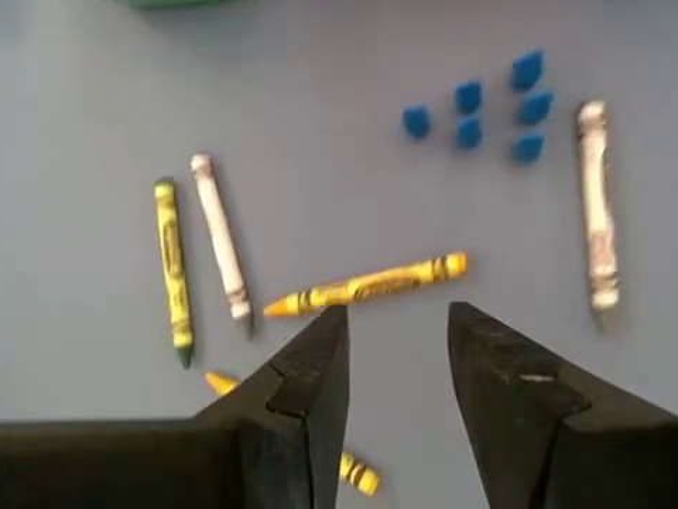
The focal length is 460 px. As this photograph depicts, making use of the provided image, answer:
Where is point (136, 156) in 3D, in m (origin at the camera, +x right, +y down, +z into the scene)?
(-0.102, -0.050, 0.235)

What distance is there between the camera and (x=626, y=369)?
17.1cm

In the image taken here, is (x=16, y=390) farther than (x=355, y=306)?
Yes

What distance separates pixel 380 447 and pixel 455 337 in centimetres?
11.8

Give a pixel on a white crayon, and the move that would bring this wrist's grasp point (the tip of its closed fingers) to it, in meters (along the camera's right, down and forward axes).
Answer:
(596, 205), offset (0.084, -0.037, 0.061)

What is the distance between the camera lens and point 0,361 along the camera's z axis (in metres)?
0.26

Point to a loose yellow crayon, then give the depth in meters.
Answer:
[369,287], 0.195 meters

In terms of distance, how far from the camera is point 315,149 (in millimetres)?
209

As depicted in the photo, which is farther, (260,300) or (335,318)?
(260,300)

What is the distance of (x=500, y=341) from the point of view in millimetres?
81

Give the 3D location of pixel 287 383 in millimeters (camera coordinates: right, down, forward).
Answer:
(-8, 19, 69)

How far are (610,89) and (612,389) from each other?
6.11 inches

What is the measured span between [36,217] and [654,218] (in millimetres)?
296

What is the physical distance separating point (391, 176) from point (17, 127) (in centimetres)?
21.2

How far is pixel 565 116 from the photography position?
0.18 m

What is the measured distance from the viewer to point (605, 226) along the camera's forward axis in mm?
169

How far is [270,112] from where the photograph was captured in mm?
215

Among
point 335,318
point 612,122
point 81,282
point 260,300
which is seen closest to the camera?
point 335,318

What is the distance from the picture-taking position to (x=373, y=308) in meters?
0.20
